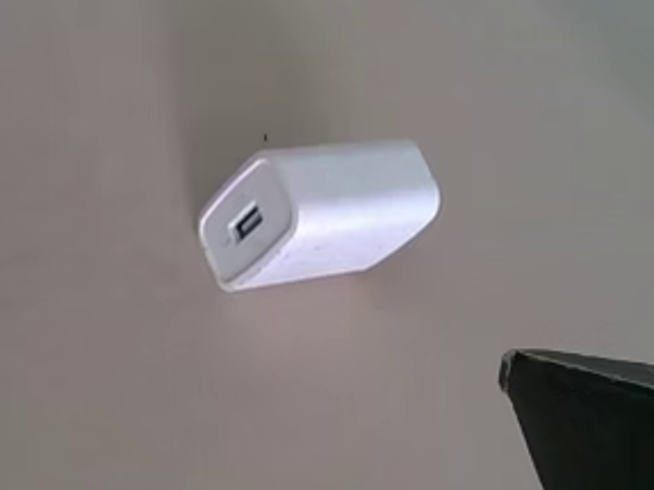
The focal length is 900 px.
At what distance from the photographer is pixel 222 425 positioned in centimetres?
22.0

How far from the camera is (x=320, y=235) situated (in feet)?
0.70

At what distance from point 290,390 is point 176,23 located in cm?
12.2

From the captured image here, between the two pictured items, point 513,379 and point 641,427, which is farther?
point 513,379

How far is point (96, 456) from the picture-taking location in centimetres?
19.3

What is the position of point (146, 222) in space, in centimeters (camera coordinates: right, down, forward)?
(-4.8, -0.6, 23.6)

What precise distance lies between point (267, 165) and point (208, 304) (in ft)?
0.15

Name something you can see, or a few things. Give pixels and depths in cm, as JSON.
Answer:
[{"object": "charger", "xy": [322, 217], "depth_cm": 21.1}]

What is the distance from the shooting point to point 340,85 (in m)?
0.32

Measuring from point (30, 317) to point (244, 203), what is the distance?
5.8cm

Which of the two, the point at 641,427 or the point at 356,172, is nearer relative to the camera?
the point at 641,427

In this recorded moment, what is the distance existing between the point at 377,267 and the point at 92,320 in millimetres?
98

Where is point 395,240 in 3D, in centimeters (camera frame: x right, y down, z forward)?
(1.7, -0.1, 24.2)

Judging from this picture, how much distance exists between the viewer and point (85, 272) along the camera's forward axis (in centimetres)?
21.6

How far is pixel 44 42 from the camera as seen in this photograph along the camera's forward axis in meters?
0.24

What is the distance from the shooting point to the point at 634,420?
0.280ft

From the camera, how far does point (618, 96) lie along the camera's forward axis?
43.4 centimetres

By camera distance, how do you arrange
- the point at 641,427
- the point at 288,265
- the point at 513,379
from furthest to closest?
the point at 288,265 > the point at 513,379 > the point at 641,427
